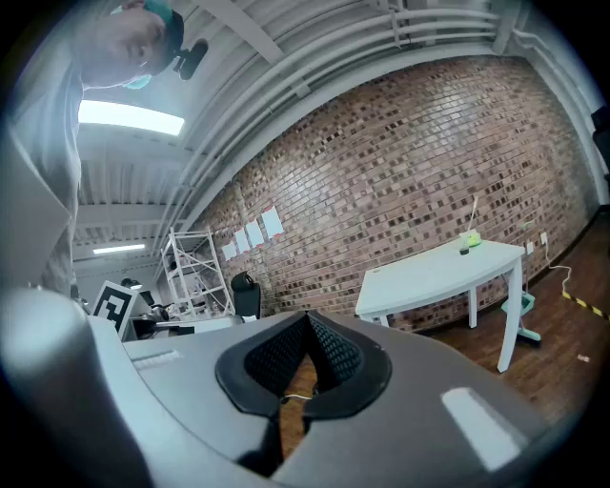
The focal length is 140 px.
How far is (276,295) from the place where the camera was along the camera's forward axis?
1.54 m

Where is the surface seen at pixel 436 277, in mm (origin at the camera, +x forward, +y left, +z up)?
(496, -566, -166)

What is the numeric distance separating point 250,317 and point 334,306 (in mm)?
745

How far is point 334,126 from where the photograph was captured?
1108 mm

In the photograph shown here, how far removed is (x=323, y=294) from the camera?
4.205 ft

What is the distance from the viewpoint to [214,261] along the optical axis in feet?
6.51

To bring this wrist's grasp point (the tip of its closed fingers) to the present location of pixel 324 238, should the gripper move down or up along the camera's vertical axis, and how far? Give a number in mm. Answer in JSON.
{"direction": "up", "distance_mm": 65}

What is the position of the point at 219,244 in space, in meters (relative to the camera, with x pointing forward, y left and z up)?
(1.988, 1.323, -0.066)

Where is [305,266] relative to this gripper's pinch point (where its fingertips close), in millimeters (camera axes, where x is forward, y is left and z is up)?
(1240, 7, -196)

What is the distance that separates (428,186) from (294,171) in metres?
1.17

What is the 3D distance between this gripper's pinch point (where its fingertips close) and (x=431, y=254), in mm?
1047

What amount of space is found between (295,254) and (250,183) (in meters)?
1.04

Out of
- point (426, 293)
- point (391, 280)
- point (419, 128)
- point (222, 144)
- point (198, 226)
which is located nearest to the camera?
point (426, 293)

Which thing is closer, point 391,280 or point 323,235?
point 391,280

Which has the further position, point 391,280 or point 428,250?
point 428,250

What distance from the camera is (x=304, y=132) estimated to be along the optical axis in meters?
1.24

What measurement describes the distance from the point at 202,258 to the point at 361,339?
3.03m

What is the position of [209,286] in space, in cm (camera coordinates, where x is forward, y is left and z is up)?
(227.8, 179.2, -85.0)

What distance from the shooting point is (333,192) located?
117.3cm

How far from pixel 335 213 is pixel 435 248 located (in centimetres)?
81.2

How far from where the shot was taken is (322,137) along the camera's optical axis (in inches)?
45.95

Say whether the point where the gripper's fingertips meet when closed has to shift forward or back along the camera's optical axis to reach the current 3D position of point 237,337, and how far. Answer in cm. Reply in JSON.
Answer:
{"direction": "back", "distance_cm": 4.1}

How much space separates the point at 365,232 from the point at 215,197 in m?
2.17

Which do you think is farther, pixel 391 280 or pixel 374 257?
pixel 374 257

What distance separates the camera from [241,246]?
5.714 feet

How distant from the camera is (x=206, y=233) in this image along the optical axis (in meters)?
2.05

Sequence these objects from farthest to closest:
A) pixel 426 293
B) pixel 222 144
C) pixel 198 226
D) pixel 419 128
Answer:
pixel 198 226
pixel 222 144
pixel 419 128
pixel 426 293
